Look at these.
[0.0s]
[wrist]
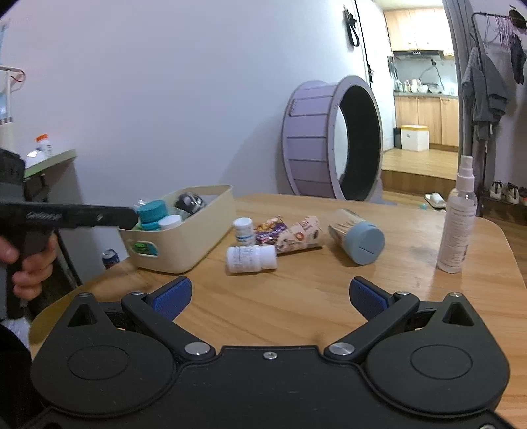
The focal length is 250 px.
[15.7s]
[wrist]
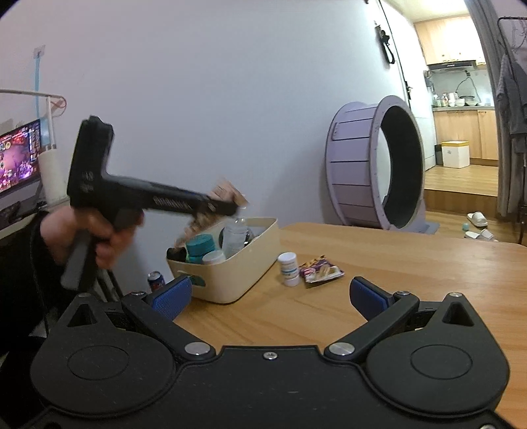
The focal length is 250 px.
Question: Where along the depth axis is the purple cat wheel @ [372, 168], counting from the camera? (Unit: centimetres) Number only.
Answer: 101.0

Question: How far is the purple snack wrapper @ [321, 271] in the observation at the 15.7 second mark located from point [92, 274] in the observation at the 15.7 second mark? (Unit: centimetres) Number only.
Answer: 30.4

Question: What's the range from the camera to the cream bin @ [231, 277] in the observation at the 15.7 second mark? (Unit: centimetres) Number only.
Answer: 33.0

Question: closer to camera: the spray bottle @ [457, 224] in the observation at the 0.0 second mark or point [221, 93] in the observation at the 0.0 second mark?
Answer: spray bottle @ [457, 224] in the observation at the 0.0 second mark

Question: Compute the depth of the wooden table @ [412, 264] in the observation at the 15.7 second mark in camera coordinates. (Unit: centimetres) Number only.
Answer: 32.9

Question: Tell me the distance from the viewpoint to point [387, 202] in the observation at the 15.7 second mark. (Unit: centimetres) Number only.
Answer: 158.1

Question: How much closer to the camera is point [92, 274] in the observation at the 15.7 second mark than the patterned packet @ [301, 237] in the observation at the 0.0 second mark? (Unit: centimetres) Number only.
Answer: 9.9

